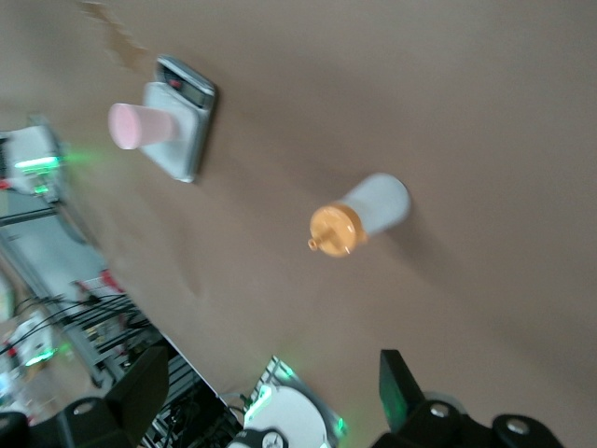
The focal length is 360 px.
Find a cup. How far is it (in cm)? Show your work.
Position in the image: (135, 125)
Edge pixels: (109, 126), (177, 126)
Apparent span = 177 - 109 = 68 px
Actual span ≈ 11.4 cm
Depth = focal length * actual span / apparent span = 360 * 11.4 / 68 = 60.4 cm
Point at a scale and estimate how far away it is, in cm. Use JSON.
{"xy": [181, 92], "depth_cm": 65.1}
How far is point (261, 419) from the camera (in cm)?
66.8
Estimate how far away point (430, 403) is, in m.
0.108
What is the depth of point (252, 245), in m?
0.679
